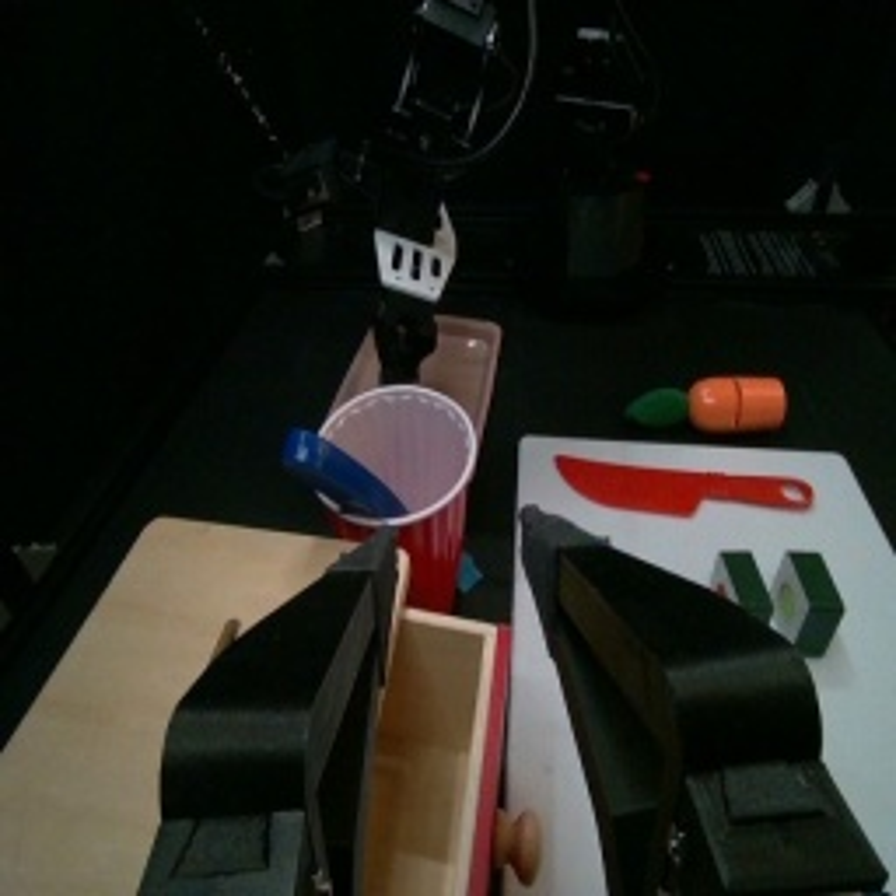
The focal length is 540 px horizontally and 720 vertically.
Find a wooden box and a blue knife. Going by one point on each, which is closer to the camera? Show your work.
Wooden box: pixel (127, 701), depth ≈ 21.3 cm
Blue knife: pixel (316, 467), depth ≈ 23.6 cm
Depths: 21.3 < 23.6
Closer to the camera: wooden box
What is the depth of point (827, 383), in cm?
49.9
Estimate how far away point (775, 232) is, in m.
0.71
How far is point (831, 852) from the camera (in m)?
0.06
